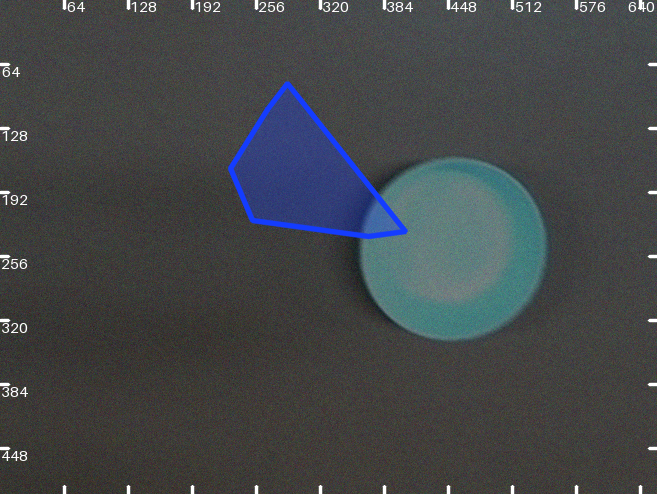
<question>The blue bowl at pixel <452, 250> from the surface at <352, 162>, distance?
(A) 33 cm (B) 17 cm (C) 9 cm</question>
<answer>(C)</answer>
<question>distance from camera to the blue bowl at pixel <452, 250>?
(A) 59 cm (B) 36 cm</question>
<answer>(A)</answer>
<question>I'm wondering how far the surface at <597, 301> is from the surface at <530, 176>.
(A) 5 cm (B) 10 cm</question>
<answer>(B)</answer>
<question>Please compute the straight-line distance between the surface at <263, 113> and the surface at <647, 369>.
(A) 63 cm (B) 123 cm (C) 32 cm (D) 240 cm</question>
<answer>(C)</answer>
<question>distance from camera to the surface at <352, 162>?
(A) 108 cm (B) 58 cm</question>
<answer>(B)</answer>
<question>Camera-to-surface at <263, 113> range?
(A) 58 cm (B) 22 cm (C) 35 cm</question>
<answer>(A)</answer>
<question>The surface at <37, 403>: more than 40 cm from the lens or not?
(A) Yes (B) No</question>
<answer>(A)</answer>
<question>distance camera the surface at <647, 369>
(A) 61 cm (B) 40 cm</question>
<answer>(A)</answer>
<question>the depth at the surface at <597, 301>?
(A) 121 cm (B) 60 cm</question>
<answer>(B)</answer>
